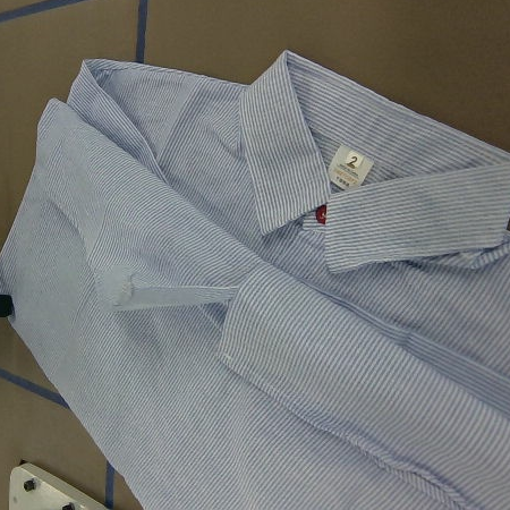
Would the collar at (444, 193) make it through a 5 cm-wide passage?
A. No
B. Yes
A.
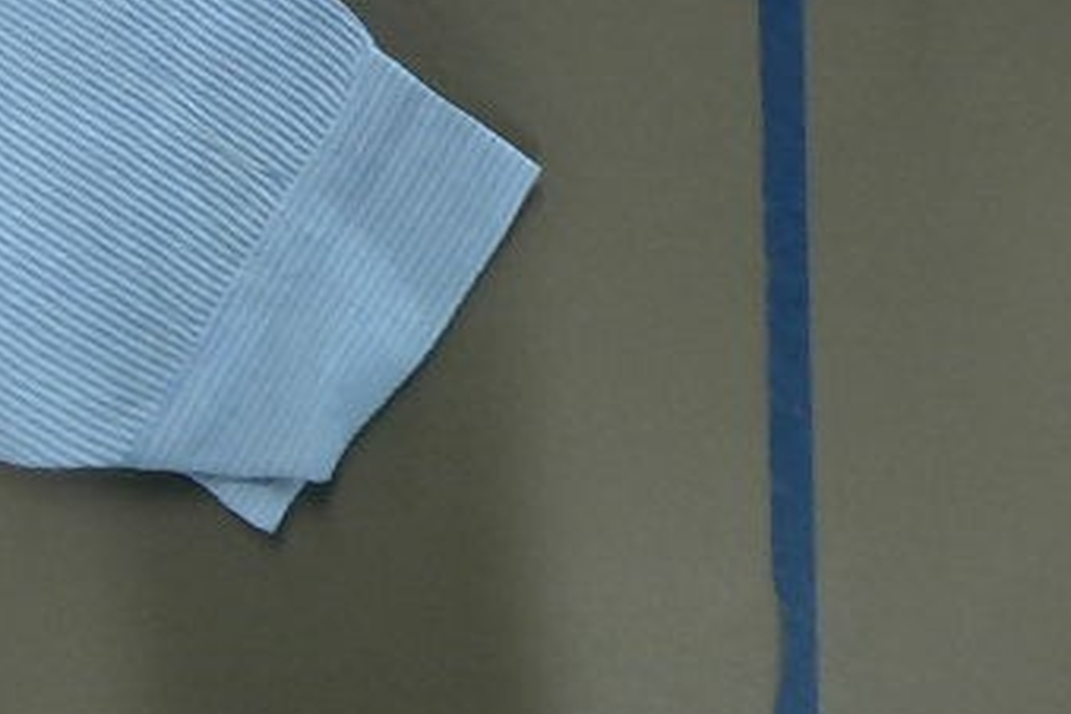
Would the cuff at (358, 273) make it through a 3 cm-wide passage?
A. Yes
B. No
B.
